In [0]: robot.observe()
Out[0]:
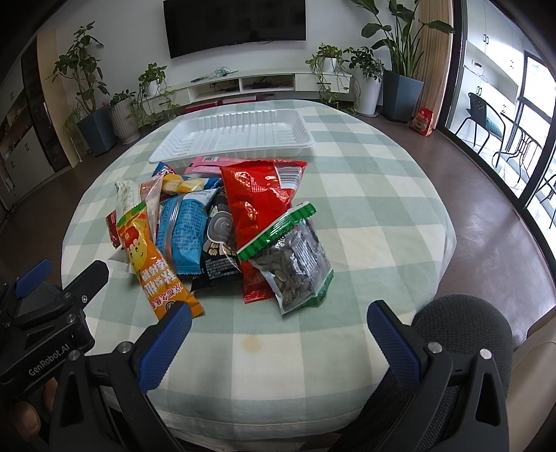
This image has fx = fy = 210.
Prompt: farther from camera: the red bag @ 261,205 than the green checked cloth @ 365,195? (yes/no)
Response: No

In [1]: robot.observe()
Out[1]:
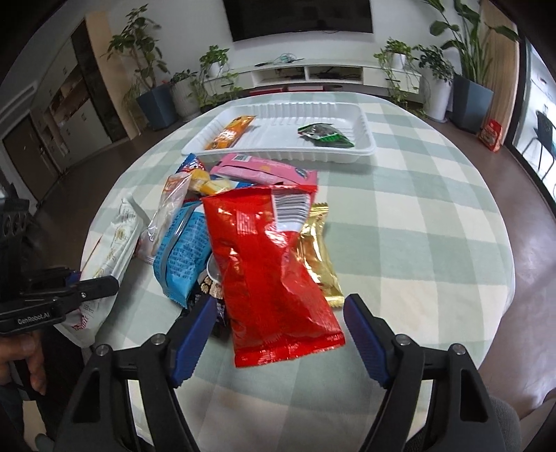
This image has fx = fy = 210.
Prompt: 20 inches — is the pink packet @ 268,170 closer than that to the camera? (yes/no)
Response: Yes

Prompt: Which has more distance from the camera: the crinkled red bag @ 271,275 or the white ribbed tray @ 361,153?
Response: white ribbed tray

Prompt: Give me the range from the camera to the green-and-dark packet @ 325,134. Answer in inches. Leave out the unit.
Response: 10.3

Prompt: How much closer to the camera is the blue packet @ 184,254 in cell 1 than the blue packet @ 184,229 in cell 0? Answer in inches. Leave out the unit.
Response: 1.2

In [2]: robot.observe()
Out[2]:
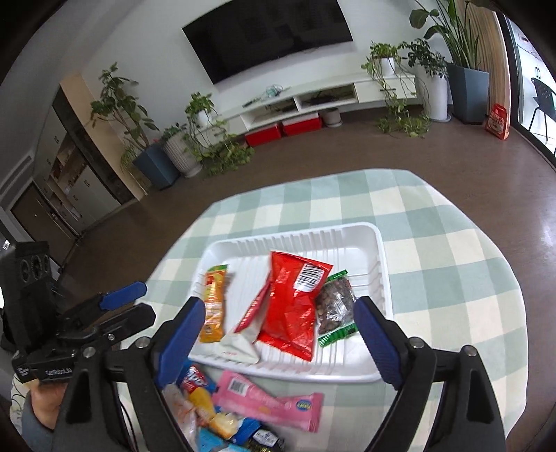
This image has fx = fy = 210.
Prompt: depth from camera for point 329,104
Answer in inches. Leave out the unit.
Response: 58.5

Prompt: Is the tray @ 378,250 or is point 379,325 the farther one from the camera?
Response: tray @ 378,250

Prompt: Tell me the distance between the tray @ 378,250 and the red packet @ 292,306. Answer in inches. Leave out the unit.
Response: 4.8

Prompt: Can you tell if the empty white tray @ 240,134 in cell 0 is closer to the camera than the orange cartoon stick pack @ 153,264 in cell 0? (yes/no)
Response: No

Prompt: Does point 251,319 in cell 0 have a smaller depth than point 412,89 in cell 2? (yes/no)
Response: Yes

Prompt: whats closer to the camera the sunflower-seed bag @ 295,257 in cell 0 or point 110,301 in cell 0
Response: sunflower-seed bag @ 295,257 in cell 0

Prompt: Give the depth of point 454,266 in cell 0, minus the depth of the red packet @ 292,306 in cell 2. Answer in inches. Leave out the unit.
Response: 21.0

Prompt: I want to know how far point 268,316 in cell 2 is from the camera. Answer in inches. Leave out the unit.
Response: 8.9

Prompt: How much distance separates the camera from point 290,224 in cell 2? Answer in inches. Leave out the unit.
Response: 14.4

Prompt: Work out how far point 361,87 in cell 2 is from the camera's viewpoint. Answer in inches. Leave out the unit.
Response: 48.6

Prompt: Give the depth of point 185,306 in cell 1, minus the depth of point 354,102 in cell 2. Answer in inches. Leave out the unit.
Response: -48.9

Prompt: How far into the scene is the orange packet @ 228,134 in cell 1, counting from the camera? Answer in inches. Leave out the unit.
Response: 12.5

